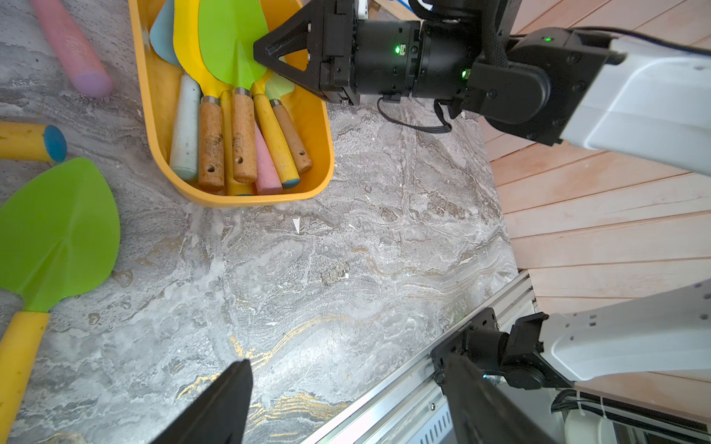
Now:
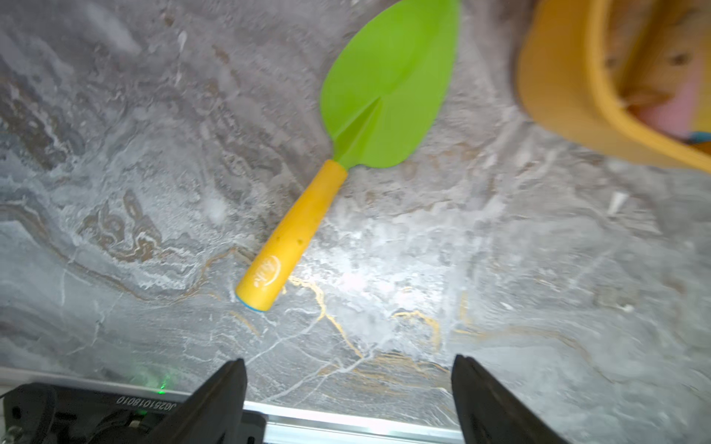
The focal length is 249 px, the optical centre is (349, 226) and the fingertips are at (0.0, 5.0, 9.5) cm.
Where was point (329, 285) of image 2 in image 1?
[85, 420]
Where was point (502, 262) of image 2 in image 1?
[248, 298]
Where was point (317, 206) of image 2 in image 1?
[22, 358]
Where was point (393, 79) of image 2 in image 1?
[65, 225]
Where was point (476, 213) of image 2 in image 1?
[205, 278]
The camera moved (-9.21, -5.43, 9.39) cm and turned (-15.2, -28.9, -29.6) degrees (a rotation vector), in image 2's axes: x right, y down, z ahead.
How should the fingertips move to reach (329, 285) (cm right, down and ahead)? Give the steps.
Match in image 1: (85, 420)
Lens distortion: small
With the camera's turn undone = (85, 420) rotated by (15.2, 28.9, 29.6) degrees = (254, 222)
Disparity in x = 254 - 329 = -75 px
Pixels from centre = 254 - 349 = -95 px
Depth = (focal length * move right - pixels from centre * move ahead) / disparity = (249 * (-9.21) - (-95) * 9.39) / (-75) = (-2293.29 - (-892.05)) / (-75) = -1401.24 / (-75) = 18.7 cm
Right of the camera ~ -1.4 cm
Down from the camera ~ 4.1 cm
Offset = (right, down, depth) - fingertips = (-1.4, 4.1, 18.7) - (0.0, 5.0, 9.5) = (-1.4, -0.9, 9.2) cm
Would the fingertips close on that exact spot? no
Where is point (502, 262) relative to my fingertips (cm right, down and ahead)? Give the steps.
Match in image 1: (248, 298)
Lens distortion: small
With the camera's turn undone = (248, 298) rotated by (15.2, 28.9, 29.6) degrees = (371, 206)
Disparity in x = 371 - 502 = -131 px
Pixels from centre = 371 - 349 = 22 px
Depth = (focal length * move right - pixels from centre * move ahead) / disparity = (249 * (-9.21) - 22 * 9.39) / (-131) = (-2293.29 - 206.58) / (-131) = -2499.87 / (-131) = 19.1 cm
Right of the camera ~ 11.8 cm
Down from the camera ~ 2.6 cm
Offset = (right, down, depth) - fingertips = (11.8, 2.6, 19.1) - (0.0, 5.0, 9.5) = (11.8, -2.4, 9.6) cm
Would the fingertips close on that exact spot? no
